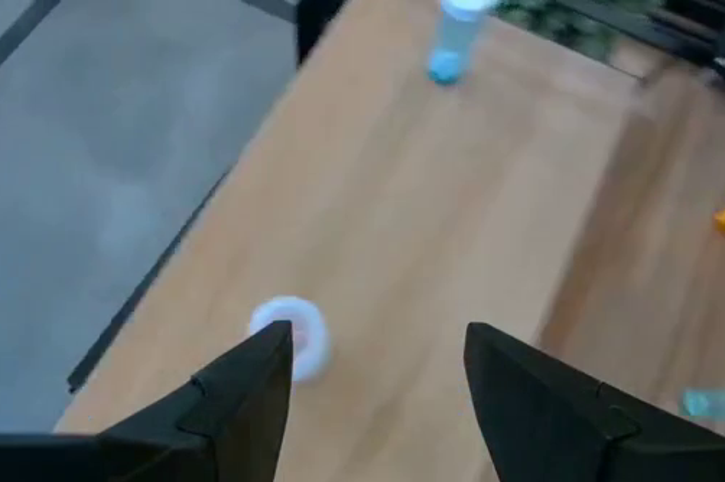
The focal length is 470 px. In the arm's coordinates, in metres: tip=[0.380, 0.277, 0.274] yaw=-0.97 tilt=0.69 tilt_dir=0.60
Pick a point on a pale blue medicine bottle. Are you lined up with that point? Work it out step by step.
Pale blue medicine bottle: at (459, 31)
Going straight down, the gripper lands at: (366, 390)
Offset right in the image ≈ 0.053 m
Offset up in the image ≈ 0.191 m
Image right, in the arm's axes = (cos(yaw), sin(yaw)) = (cos(-0.97), sin(-0.97)) = (0.565, -0.825)
Image up, in the arm's axes = (-sin(yaw), cos(yaw)) = (0.825, 0.565)
Move = offset right * image right + offset up * image up = 0.053 * (0.565, -0.825) + 0.191 * (0.825, 0.565) = (0.188, 0.064) m
Target = tip + move = (0.380, 0.277) + (0.188, 0.064) = (0.568, 0.341) m
Distance to move = sqrt(0.188^2 + 0.064^2) = 0.199 m
Lined up (within 0.02 m)? 0.199 >= 0.02, so no
